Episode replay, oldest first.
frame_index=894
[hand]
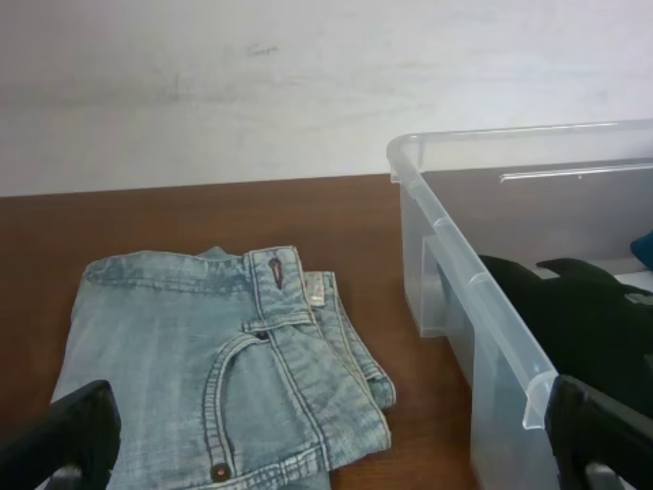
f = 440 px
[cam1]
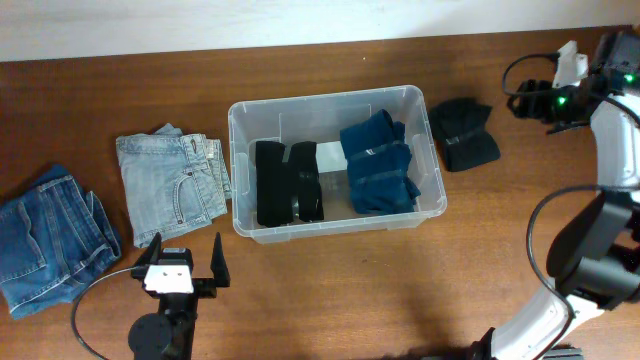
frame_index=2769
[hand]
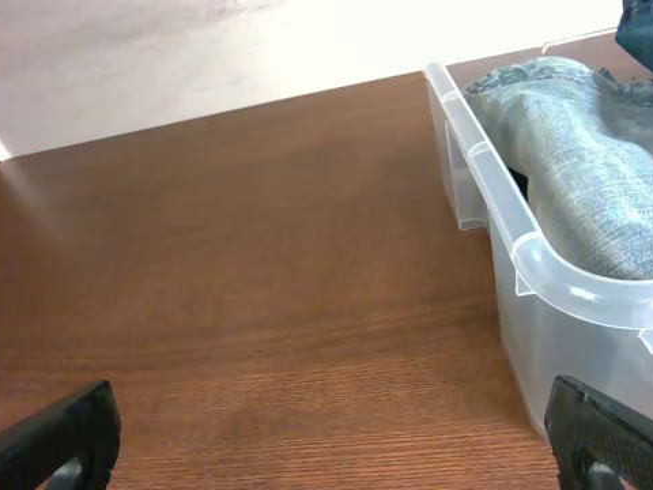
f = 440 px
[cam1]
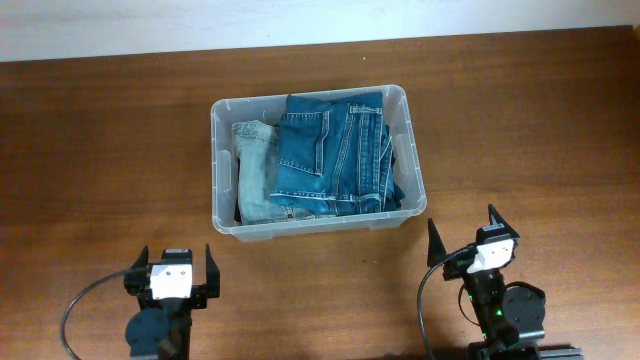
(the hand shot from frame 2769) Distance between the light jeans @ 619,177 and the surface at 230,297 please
262 mm.
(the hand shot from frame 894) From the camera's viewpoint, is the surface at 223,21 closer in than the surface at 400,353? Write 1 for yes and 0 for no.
0
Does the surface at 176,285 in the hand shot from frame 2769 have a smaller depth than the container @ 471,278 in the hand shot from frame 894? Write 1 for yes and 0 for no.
0
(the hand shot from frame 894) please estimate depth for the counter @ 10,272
452 mm.
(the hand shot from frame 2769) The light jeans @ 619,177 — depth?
191 mm.
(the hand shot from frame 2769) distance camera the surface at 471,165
178 mm.
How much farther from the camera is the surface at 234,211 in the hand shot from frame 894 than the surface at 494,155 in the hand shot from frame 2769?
379 mm.
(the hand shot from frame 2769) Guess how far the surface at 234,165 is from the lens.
496 mm.
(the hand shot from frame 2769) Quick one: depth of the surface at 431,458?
222 mm.
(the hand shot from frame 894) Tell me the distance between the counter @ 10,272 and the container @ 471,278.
465 mm.
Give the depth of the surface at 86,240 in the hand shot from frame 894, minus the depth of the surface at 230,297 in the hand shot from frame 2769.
159 mm.
